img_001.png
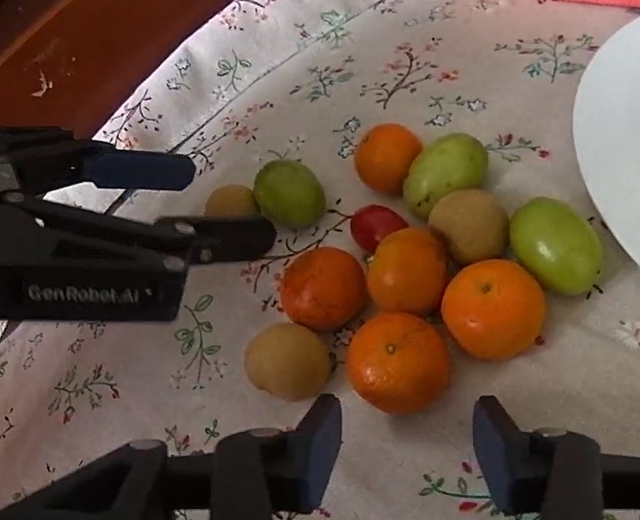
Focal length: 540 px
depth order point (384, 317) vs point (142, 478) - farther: point (384, 317)
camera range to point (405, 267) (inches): 7.0
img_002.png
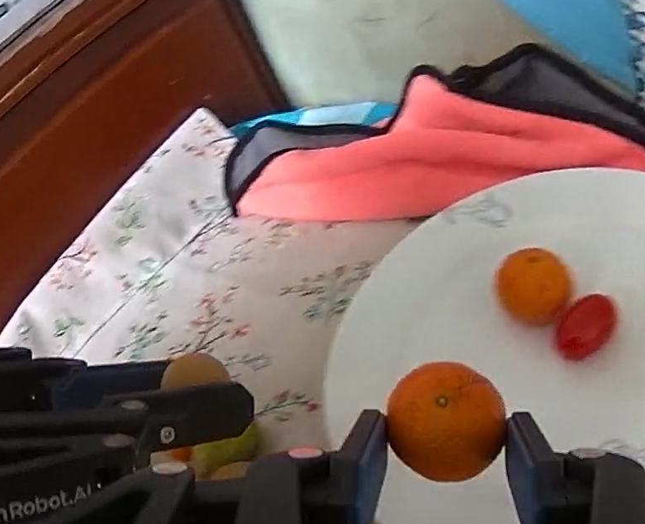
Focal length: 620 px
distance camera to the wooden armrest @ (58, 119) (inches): 16.4
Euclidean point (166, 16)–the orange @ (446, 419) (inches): 16.7
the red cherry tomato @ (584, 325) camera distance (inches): 8.9
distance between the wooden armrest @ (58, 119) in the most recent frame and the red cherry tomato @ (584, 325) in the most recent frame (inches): 14.7
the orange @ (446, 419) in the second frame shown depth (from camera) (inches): 5.2
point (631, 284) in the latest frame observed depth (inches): 9.7
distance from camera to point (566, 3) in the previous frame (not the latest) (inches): 10.5
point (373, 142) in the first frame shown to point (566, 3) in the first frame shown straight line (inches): 6.3
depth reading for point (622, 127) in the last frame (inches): 11.2
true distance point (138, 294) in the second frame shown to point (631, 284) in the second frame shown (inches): 12.4
